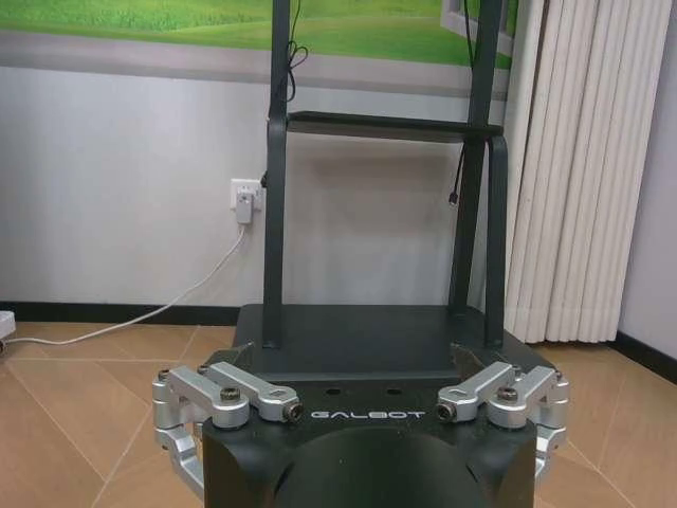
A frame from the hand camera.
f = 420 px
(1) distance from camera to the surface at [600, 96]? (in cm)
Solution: 106.5 cm
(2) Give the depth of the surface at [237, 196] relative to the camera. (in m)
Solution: 1.154 m
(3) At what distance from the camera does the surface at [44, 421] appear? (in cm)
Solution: 76.2 cm
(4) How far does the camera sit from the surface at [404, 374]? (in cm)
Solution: 84.0 cm
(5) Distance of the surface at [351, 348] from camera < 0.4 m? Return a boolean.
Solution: false
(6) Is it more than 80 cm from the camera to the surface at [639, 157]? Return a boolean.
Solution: true
